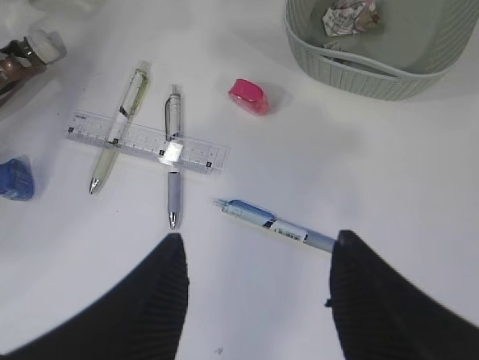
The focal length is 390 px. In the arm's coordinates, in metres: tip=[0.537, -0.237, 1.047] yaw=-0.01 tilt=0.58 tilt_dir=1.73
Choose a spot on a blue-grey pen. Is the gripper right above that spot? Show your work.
Blue-grey pen: at (235, 207)
Spot straight below the gripper: (282, 224)
Error right in the picture ≈ -0.043 m
Error up in the picture ≈ 0.016 m
Picture right, in the arm's axes = (cos(yaw), sin(yaw)) = (cos(-0.01), sin(-0.01)) = (1.000, -0.010)
Picture up, in the arm's axes = (-sin(yaw), cos(yaw)) = (0.010, 1.000)
Move = error right * picture right + error up * picture up = -0.043 * (1.000, -0.010) + 0.016 * (0.010, 1.000) = (-0.043, 0.016) m
New position = tip + move = (0.537, -0.237) + (-0.043, 0.016) = (0.494, -0.221) m
Length of the move = sqrt((-0.043)^2 + 0.016^2) = 0.046 m
Lined up (within 0.02 m)? 0.046 >= 0.02, so no
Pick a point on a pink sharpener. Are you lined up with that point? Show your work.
Pink sharpener: at (246, 94)
Spot straight below the gripper: (282, 224)
Error right in the picture ≈ -0.030 m
Error up in the picture ≈ 0.123 m
Picture right, in the arm's axes = (cos(yaw), sin(yaw)) = (cos(-0.01), sin(-0.01)) = (1.000, -0.010)
Picture up, in the arm's axes = (-sin(yaw), cos(yaw)) = (0.010, 1.000)
Move = error right * picture right + error up * picture up = -0.030 * (1.000, -0.010) + 0.123 * (0.010, 1.000) = (-0.029, 0.123) m
New position = tip + move = (0.537, -0.237) + (-0.029, 0.123) = (0.508, -0.114) m
Length of the move = sqrt((-0.029)^2 + 0.123^2) = 0.126 m
Lined up (within 0.02 m)? 0.126 >= 0.02, so no
